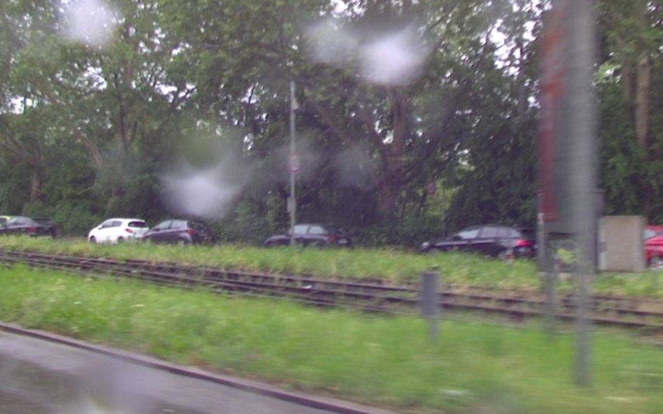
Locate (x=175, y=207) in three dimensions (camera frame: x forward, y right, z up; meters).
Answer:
(42.26, -8.85, 0.00)

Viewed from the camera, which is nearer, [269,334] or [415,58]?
[269,334]

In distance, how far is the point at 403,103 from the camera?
35.4 m

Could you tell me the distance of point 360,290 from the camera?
688 inches

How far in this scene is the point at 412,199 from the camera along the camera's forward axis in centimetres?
3555

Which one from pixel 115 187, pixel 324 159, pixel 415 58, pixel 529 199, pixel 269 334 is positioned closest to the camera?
pixel 269 334

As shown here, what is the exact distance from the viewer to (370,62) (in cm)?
2617

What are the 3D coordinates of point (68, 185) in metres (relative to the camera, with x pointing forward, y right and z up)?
(52.03, -18.29, 1.46)

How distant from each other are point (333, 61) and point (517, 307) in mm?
13522

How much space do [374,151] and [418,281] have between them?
25254 mm

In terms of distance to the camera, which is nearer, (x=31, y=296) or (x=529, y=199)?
(x=31, y=296)

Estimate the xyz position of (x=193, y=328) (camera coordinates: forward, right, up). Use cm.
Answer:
(802, -148, -127)

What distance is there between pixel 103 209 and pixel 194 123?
1337cm

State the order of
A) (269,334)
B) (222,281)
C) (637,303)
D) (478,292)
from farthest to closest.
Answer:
(222,281) → (478,292) → (637,303) → (269,334)

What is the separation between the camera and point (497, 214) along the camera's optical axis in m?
30.6

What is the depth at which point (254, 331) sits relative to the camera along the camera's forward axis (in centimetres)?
820

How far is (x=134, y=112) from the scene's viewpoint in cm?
4623

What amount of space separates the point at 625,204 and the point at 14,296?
22.2 meters

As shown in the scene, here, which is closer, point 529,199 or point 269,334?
point 269,334

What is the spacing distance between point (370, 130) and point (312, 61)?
7.42 metres

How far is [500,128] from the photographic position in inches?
1155

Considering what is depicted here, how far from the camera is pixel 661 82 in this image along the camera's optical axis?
96.0 feet

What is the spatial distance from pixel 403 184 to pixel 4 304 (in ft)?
84.8
